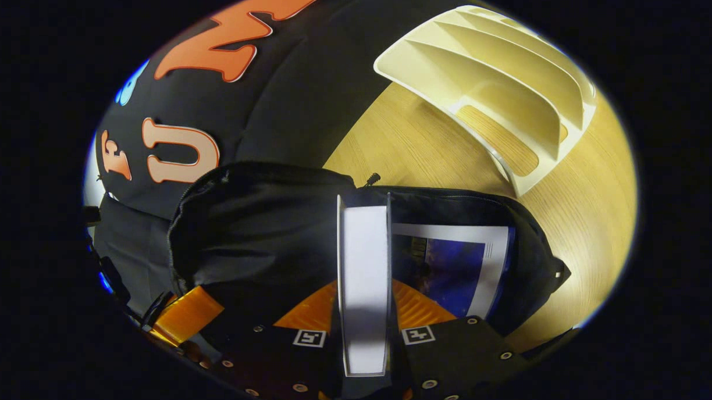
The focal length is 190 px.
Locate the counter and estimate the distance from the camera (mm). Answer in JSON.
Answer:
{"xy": [413, 146], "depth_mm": 360}

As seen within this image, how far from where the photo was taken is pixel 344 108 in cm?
48.4

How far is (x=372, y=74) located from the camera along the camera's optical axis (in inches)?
15.50

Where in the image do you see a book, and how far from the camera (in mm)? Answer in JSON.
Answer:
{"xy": [363, 268], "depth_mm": 115}

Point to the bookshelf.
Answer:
(506,88)

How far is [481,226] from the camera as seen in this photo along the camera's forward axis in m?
0.18

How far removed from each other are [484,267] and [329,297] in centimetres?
16.9

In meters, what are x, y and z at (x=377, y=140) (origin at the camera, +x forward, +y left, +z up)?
(0.459, -0.056, 0.173)

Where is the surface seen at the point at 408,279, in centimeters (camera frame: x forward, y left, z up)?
(25.0, -7.9, -13.5)

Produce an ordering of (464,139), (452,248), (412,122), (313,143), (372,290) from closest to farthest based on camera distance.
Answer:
(372,290), (452,248), (464,139), (412,122), (313,143)

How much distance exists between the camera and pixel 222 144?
0.42 metres

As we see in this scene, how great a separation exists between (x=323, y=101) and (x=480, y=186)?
0.44 meters

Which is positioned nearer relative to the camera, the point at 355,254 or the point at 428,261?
the point at 355,254

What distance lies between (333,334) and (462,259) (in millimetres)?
182

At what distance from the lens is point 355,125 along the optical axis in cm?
55.7

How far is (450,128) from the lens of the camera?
29.2 cm

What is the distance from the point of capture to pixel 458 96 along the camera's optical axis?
9.51 inches

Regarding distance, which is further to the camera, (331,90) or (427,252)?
(331,90)

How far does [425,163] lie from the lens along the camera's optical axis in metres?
0.33

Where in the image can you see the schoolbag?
(256, 234)

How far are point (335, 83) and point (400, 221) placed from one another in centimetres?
41.3
